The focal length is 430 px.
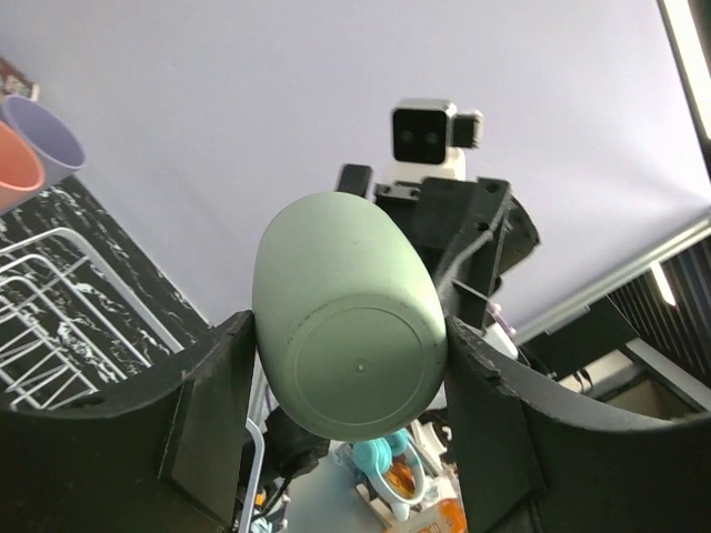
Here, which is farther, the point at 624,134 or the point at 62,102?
the point at 624,134

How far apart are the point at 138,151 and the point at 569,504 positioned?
32.56 inches

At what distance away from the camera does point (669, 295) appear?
3.538 meters

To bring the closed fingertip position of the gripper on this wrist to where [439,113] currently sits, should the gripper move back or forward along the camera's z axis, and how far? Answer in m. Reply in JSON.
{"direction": "forward", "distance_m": 0.148}

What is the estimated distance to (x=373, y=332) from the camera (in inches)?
4.82

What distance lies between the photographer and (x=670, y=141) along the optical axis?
80.4 centimetres

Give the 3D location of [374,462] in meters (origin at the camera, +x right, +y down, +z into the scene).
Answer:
(0.036, 0.391, 0.879)

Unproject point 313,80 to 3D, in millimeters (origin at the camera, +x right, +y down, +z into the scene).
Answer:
(-73, -320, 725)

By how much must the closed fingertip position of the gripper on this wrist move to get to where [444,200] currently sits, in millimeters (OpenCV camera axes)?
(61, -67, 144)

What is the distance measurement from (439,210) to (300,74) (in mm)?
536

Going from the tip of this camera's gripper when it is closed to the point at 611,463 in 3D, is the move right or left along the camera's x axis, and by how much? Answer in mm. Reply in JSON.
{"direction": "right", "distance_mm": 33}

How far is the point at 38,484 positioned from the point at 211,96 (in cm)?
77.2

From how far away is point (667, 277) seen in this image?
3.457 metres

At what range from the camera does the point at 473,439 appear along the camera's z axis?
109mm

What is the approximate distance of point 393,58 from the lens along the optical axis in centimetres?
72.2

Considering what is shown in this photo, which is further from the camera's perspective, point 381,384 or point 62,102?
point 62,102

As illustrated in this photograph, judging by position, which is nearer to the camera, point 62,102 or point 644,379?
point 62,102

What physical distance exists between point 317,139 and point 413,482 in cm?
77.4

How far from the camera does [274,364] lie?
124 millimetres

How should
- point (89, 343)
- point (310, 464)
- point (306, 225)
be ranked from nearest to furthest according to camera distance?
point (306, 225)
point (89, 343)
point (310, 464)

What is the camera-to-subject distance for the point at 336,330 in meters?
0.121

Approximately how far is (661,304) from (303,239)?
4567mm

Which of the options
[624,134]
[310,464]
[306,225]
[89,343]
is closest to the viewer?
[306,225]

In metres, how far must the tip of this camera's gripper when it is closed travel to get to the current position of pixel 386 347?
0.027

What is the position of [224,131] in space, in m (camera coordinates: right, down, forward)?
(-0.227, -0.239, 0.742)

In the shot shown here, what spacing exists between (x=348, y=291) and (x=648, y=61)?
89.5cm

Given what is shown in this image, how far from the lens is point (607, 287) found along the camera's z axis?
0.881 meters
